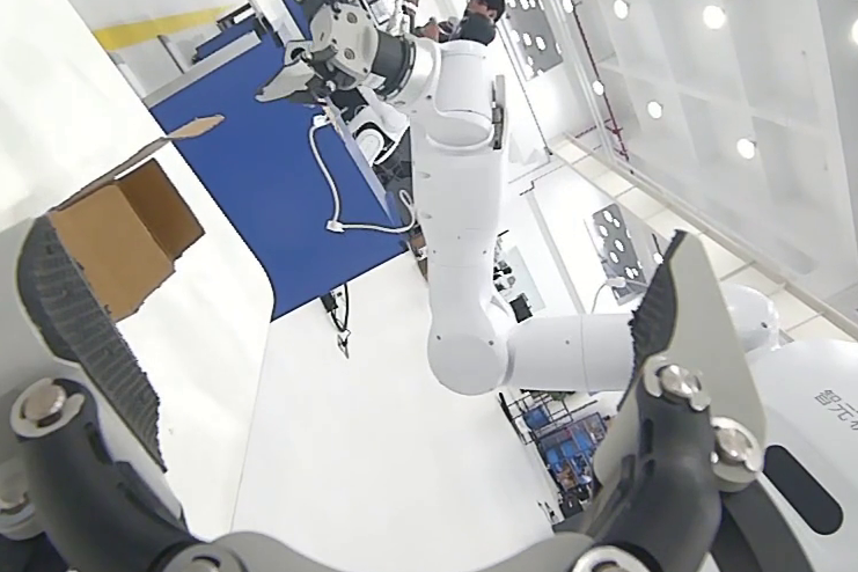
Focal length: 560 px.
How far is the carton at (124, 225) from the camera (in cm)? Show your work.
Physical size ≈ 7.5 cm
Opposite edges: (97, 182), (162, 283)
Apparent size = √((162 - 97)² + (283 - 182)²) = 120 px
Distance from the camera = focal length · physical size / apparent size = 560 · 7.5 / 120 = 35.0 cm
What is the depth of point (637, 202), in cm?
642.7
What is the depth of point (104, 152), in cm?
56.2
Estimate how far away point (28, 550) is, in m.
0.077
